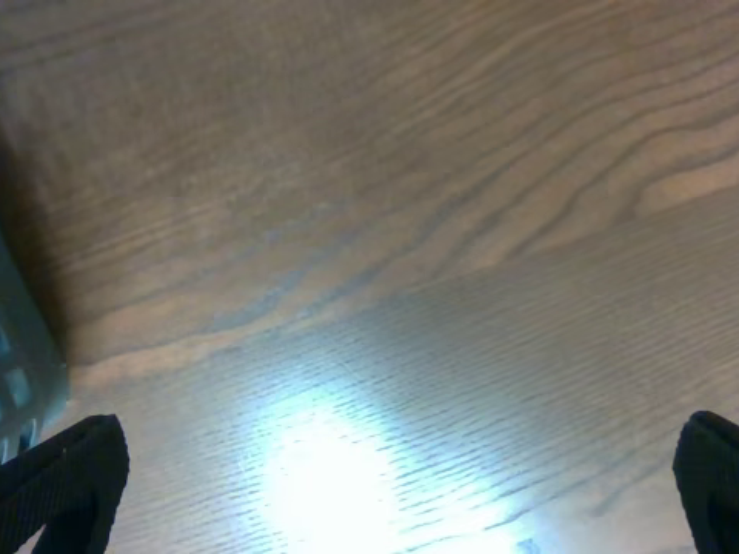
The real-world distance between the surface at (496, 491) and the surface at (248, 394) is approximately 6.7 in.
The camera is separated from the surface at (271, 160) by 11.6 in.
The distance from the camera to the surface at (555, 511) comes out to 12.4 in.
